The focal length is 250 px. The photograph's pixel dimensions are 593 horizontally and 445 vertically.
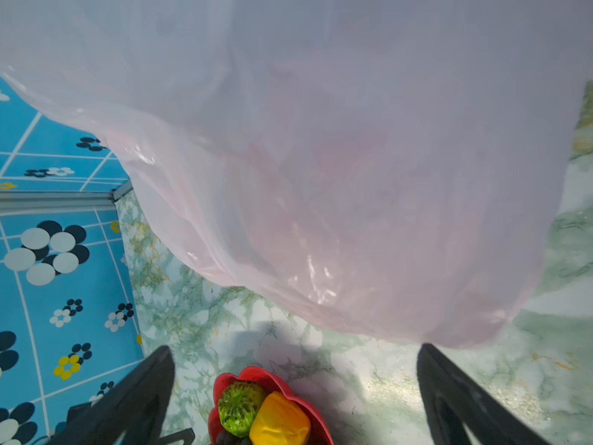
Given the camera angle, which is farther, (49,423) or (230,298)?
(49,423)

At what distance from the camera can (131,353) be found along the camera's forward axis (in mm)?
675

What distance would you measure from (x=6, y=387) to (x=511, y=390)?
833 mm

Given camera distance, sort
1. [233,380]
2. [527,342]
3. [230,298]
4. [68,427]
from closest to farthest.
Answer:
[68,427] → [527,342] → [233,380] → [230,298]

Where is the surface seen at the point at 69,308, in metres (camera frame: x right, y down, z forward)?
(-0.545, 0.193, 0.592)

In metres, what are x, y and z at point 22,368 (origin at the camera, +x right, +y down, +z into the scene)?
(-0.569, 0.282, 0.516)

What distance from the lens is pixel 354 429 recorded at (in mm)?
326

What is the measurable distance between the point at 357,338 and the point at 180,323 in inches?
15.41

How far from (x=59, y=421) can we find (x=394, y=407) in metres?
0.705

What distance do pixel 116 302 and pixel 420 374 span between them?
2.629 ft

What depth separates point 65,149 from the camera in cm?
44.6

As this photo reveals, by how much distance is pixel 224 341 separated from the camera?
1.485ft

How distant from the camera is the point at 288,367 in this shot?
37.7 centimetres

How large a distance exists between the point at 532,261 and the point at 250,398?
367 mm

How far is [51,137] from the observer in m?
0.406

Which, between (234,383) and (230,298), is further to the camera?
(230,298)

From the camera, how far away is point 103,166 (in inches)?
21.24

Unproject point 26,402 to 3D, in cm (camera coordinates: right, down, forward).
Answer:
(-55.4, 34.3, 51.1)

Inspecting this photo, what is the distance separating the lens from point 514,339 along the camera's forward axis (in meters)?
0.231

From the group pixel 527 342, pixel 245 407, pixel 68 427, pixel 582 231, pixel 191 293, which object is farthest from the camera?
pixel 191 293

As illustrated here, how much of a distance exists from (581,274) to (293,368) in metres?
0.332

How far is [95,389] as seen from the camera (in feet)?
1.972

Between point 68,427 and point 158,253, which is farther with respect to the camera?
point 158,253
